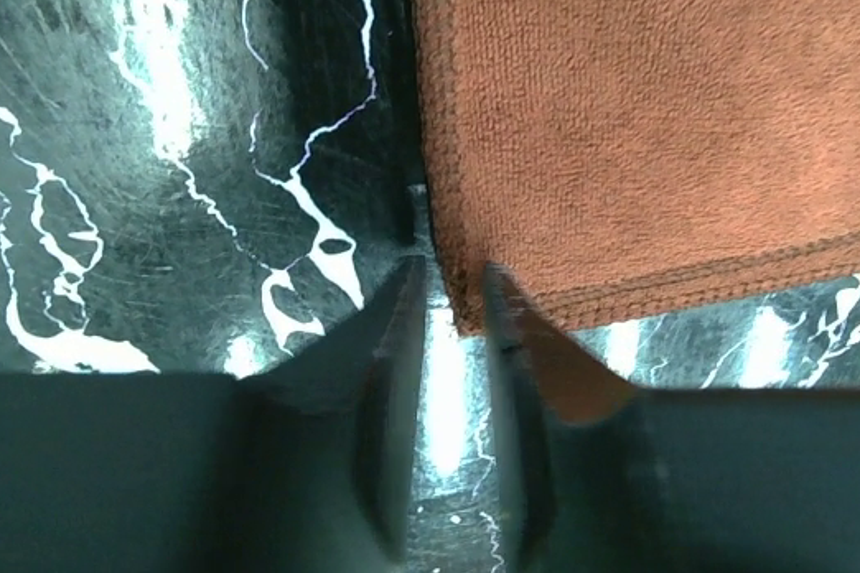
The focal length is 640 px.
Question: Check: the rust-brown towel at pixel x=702, y=25 lies to the left of the end effector? Write 1 for yes and 0 for no.
Answer: 0

Question: tcp to the rust-brown towel at pixel x=702, y=25 along the approach axis, how far
Answer: 0.036 m

